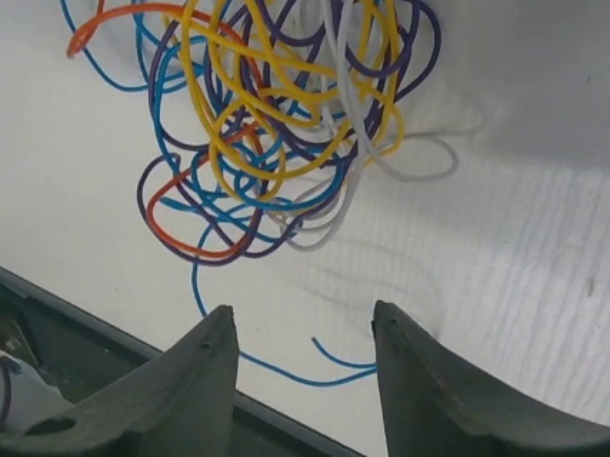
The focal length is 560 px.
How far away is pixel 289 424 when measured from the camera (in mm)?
335

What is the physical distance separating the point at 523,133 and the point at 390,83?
4.1 centimetres

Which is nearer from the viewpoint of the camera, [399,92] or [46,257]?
[399,92]

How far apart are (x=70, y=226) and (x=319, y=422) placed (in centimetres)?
18.9

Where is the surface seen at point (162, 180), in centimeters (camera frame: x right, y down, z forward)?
(-6.7, -2.2, 26.3)

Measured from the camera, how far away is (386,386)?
0.131m

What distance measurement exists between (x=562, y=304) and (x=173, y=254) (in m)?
0.191

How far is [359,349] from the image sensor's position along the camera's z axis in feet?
0.841

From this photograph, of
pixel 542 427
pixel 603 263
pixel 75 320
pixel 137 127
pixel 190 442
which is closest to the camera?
pixel 542 427

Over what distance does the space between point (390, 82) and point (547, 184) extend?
56 mm

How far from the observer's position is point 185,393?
0.088 metres

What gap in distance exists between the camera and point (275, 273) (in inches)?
10.16

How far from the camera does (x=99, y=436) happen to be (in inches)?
2.54

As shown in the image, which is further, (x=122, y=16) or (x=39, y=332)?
(x=39, y=332)

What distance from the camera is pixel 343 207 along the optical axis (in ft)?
0.681

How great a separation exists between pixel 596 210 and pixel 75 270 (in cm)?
32.0

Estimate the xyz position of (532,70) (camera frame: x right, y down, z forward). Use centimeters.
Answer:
(6.1, -4.2, 14.9)

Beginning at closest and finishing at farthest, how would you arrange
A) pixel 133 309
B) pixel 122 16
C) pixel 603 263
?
pixel 603 263 → pixel 122 16 → pixel 133 309

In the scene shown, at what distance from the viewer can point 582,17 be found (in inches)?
5.37

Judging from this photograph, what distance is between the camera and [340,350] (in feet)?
0.867

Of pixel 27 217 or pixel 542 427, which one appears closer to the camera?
pixel 542 427

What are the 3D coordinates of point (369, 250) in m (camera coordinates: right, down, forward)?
(0.025, 0.009, 0.218)
